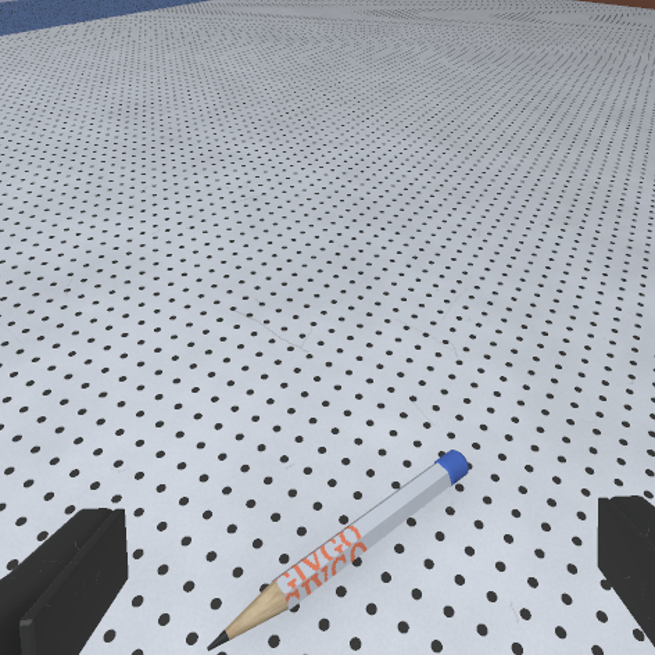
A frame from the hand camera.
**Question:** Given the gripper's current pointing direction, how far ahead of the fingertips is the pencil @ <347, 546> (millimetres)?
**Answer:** approx. 26 mm

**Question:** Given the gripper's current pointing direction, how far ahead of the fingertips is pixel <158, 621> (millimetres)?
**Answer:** approx. 16 mm

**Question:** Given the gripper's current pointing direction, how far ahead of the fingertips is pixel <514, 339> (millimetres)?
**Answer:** approx. 113 mm

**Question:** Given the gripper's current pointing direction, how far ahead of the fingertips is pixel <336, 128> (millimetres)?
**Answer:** approx. 324 mm

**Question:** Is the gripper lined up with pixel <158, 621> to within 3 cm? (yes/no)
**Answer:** no

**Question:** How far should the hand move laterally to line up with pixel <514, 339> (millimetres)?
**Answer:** right by 65 mm

